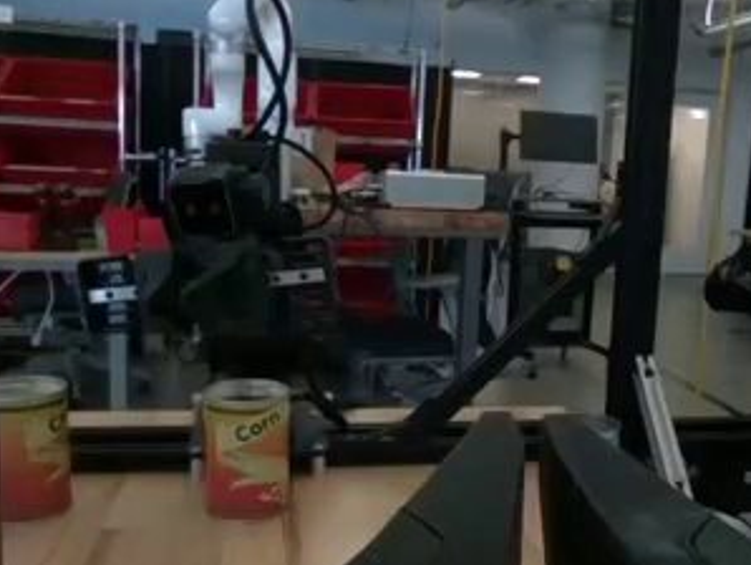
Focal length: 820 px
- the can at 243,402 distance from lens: 0.629 m
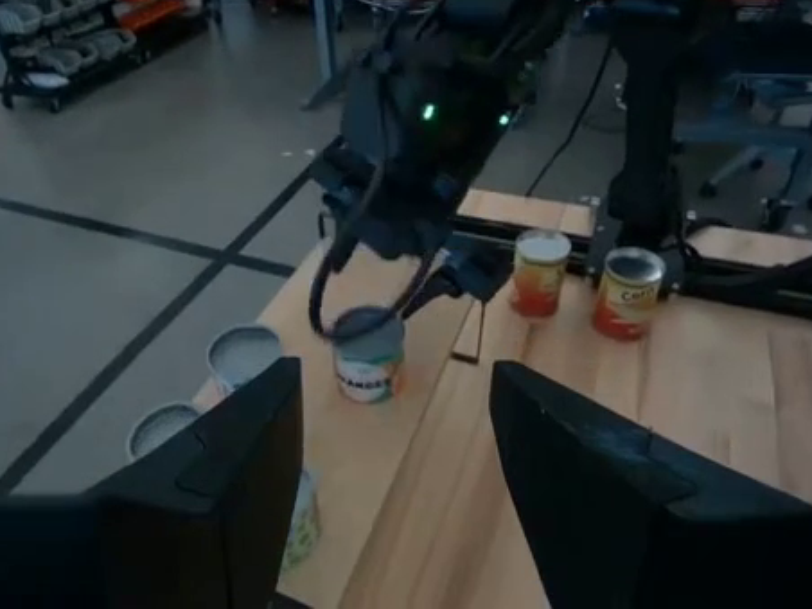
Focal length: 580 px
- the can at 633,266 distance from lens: 0.720 m
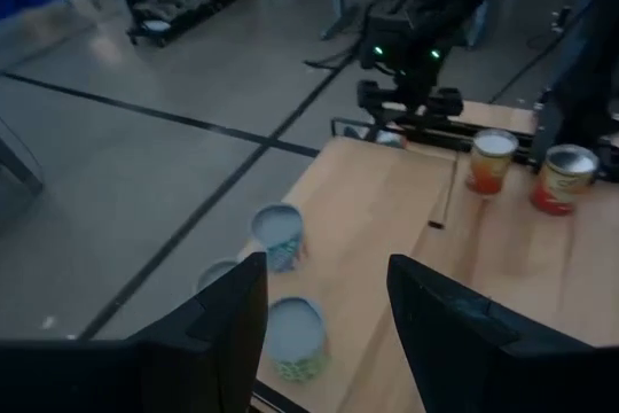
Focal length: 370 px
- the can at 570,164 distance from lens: 0.587 m
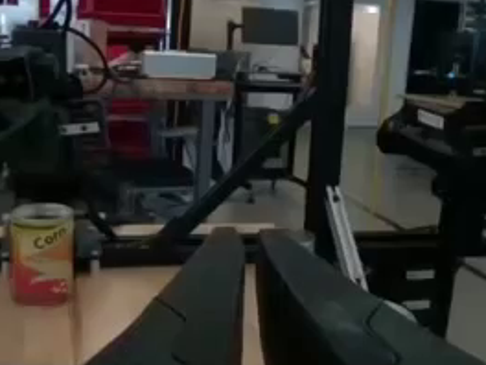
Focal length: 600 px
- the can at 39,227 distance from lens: 0.631 m
